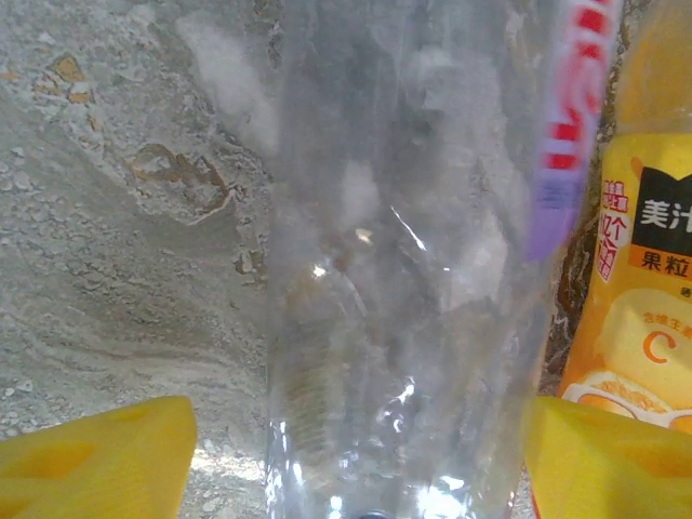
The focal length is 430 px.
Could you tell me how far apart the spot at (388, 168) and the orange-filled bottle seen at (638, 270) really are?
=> 2.6 inches
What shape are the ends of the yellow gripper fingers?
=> Tapered, with blunt ends
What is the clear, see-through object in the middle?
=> It looks like a clear plastic bottle.
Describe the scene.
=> A clear plastic bottle fills the middle of the view, between two yellow gripper fingers at the lower edges. Behind it on the right is a bottle with a yellow-orange label with Chinese writing. The surface behind them is grey and patterned like stone.
